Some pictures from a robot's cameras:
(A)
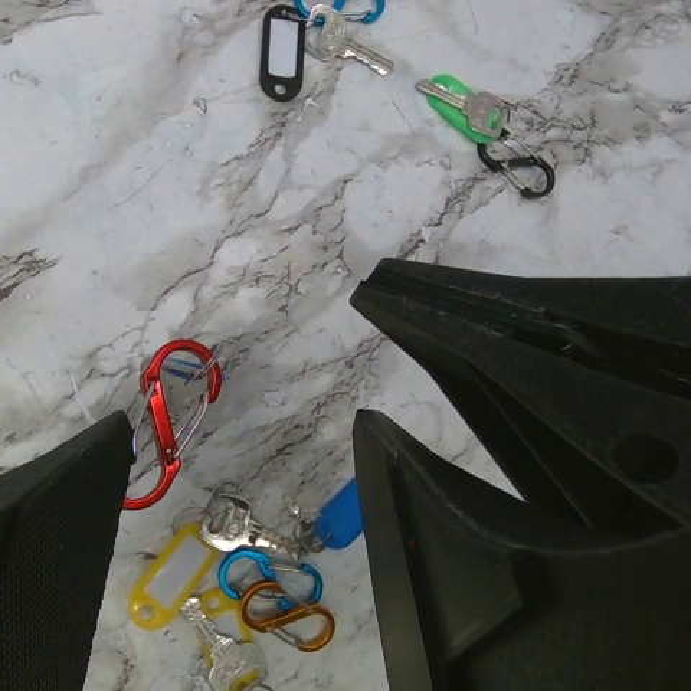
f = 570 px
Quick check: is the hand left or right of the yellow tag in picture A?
right
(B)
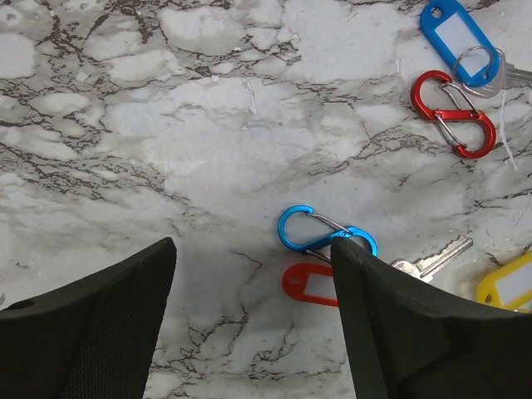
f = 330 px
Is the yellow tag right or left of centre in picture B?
right
